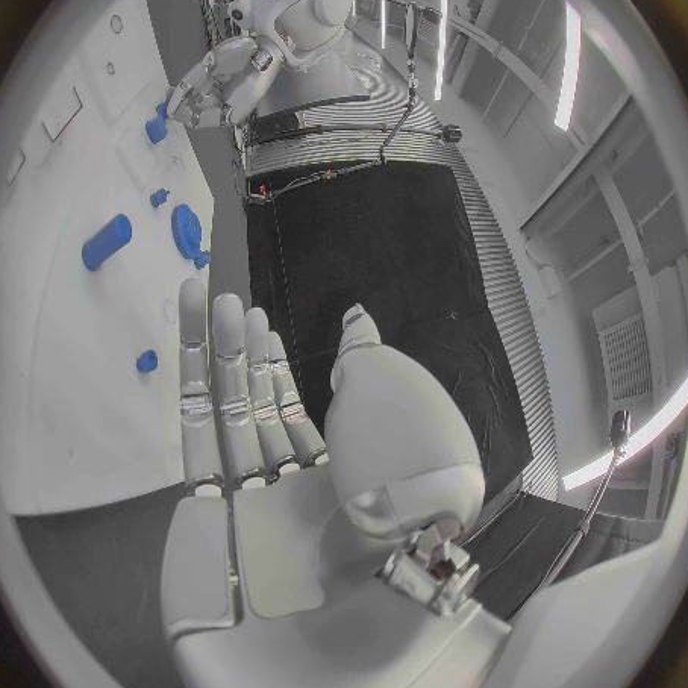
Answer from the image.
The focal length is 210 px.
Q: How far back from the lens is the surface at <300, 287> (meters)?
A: 1.002 m
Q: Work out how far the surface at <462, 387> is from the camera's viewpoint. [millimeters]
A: 1009 mm
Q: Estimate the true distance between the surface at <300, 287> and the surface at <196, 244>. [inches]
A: 31.0 in
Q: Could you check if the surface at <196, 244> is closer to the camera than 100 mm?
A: No
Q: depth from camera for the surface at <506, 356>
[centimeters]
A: 111.0 cm
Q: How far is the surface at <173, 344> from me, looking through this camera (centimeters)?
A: 17.9 cm
